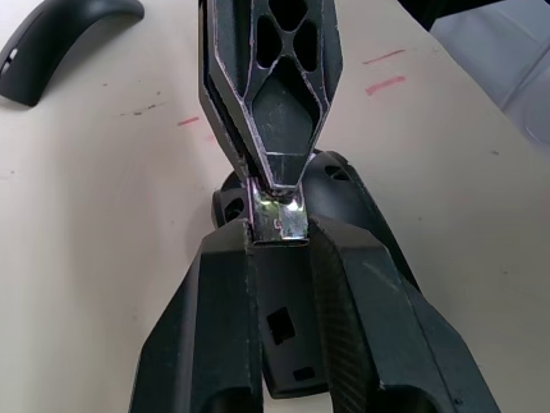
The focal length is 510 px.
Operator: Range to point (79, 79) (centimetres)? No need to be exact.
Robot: Approximately 29 centimetres.
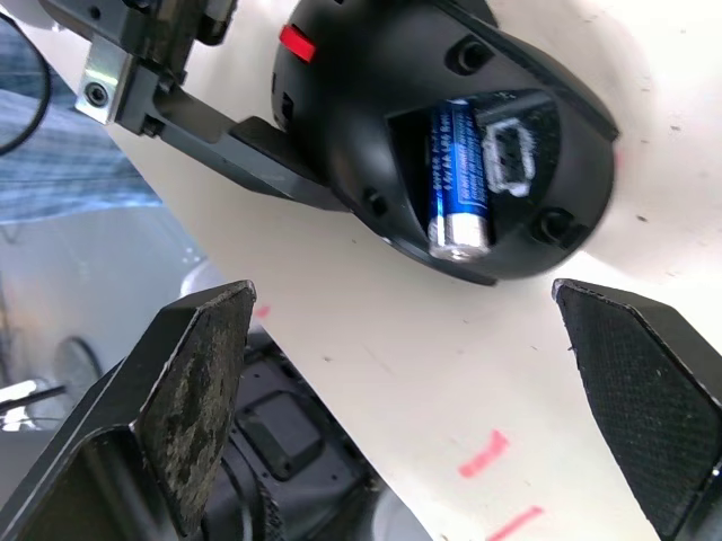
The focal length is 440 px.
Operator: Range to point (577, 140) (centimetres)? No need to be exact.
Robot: Approximately 10 centimetres.
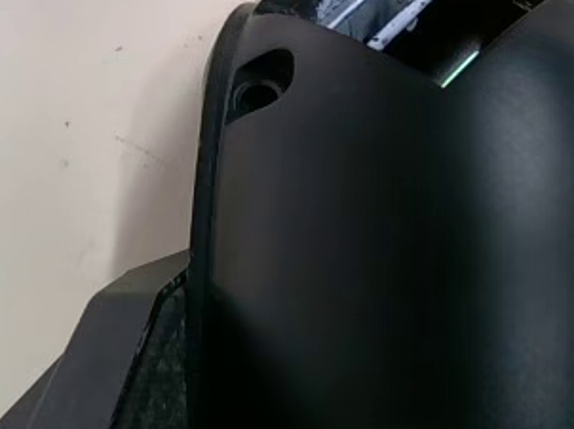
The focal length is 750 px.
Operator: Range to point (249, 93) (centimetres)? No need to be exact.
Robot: Approximately 9 centimetres.
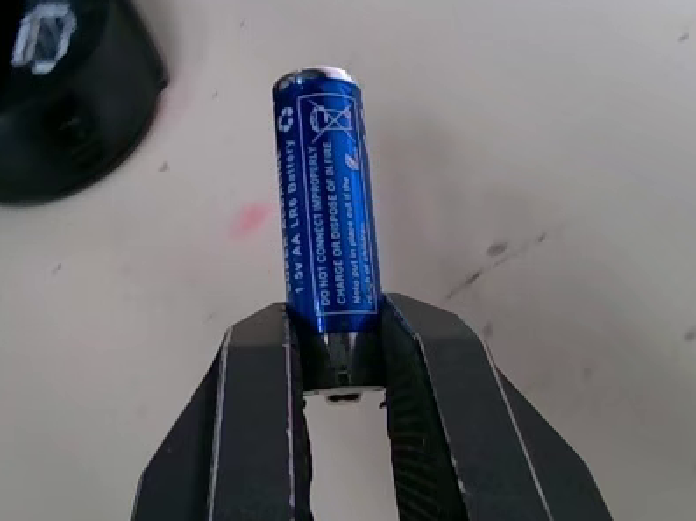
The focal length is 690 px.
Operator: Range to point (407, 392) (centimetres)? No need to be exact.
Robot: Approximately 8 centimetres.
